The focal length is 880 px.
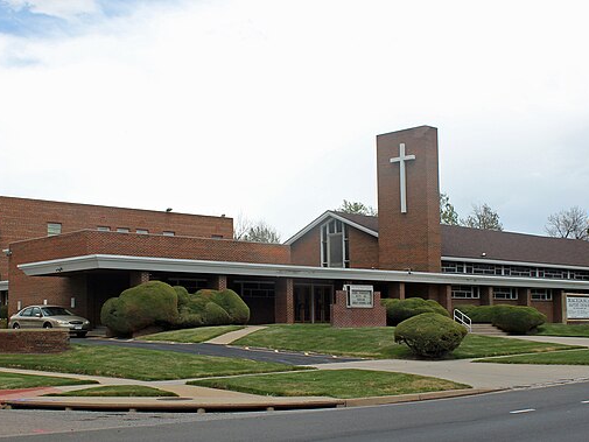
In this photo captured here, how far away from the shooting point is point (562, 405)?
51.8 feet

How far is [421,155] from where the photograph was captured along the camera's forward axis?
168 feet

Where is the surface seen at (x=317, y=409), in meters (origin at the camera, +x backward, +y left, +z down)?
(-16.65, -0.44, 3.56)

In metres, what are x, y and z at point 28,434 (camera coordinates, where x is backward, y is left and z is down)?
(-12.81, 3.87, 3.11)

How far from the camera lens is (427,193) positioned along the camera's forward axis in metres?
50.9

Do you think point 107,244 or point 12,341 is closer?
point 12,341

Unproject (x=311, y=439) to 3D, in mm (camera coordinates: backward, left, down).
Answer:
(-11901, -236, 2939)

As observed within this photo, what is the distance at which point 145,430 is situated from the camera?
13252mm

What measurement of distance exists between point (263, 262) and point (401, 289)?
764 centimetres

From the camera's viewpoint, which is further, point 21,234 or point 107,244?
point 21,234

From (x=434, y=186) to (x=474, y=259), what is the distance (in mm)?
6621

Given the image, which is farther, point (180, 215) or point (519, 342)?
point (180, 215)

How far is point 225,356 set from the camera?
26606 mm

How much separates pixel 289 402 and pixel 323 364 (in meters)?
8.91

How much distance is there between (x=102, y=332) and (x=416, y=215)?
20.6 m

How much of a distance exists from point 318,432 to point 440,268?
3966cm

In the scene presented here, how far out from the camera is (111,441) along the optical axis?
39.1ft

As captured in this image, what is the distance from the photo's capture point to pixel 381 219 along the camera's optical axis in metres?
53.1

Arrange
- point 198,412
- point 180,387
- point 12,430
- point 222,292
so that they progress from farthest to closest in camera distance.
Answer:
point 222,292 → point 180,387 → point 198,412 → point 12,430

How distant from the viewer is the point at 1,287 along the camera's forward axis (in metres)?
49.8

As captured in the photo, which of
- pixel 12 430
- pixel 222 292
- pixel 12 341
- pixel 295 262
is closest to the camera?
pixel 12 430

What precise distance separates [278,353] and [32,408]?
13.0 m

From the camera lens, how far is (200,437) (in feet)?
40.3
